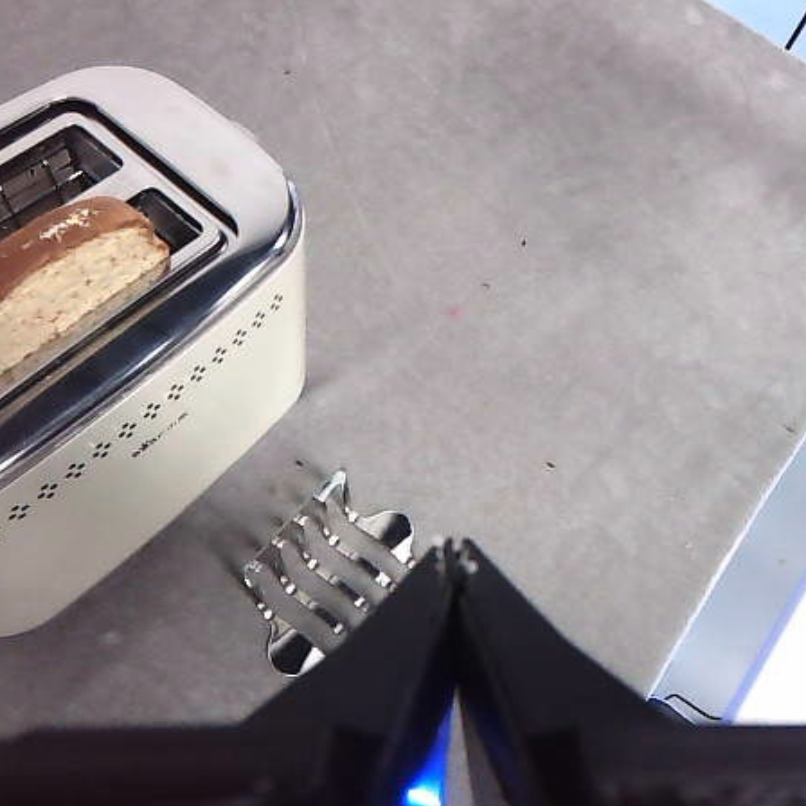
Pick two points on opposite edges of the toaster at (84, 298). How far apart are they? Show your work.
Actual size: about 27.1 cm
Edge pixels: (84, 71), (84, 591)
Apparent size = 591 - 71 = 520 px
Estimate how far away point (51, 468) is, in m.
0.34
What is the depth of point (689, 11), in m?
0.80
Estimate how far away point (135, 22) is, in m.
0.68
